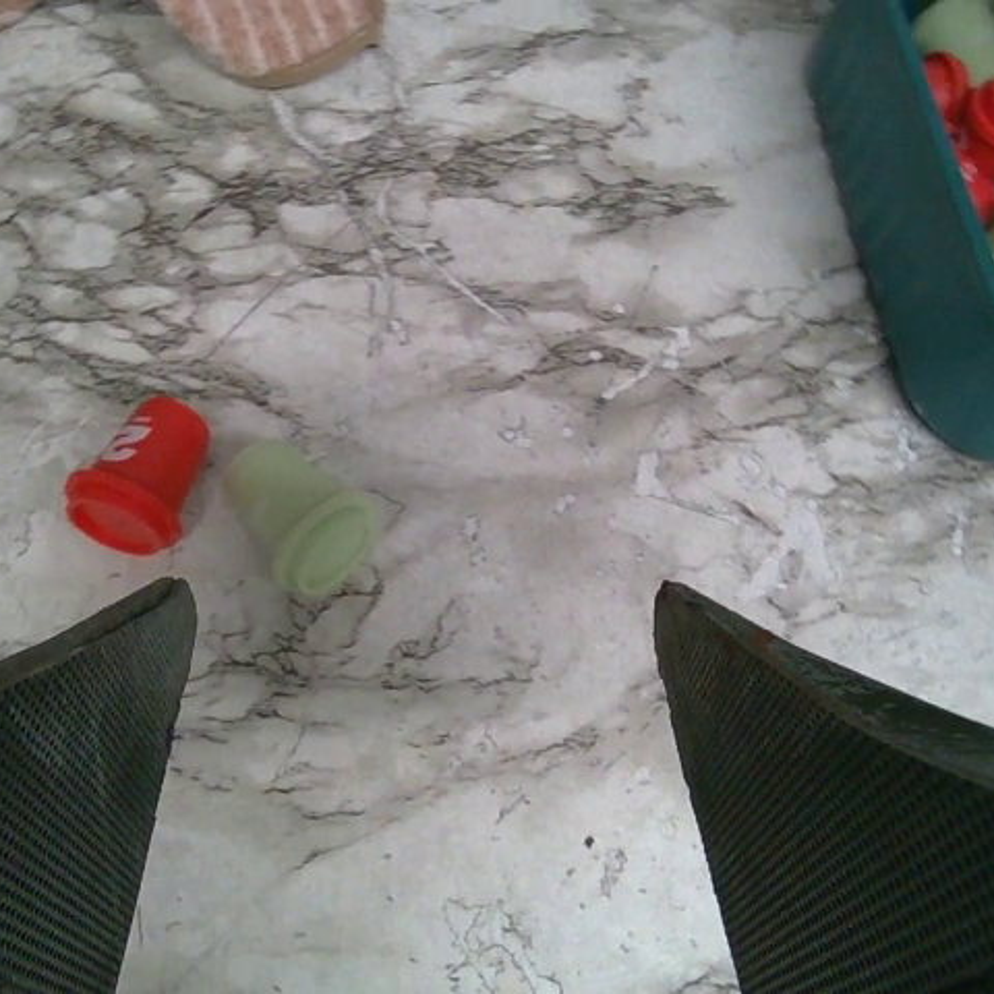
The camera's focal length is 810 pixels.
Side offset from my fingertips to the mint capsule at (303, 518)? 3.0 centimeters to the left
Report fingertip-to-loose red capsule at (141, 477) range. 11.7 centimeters
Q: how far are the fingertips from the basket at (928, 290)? 23.7 centimeters
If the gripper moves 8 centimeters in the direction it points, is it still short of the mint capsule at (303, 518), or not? No
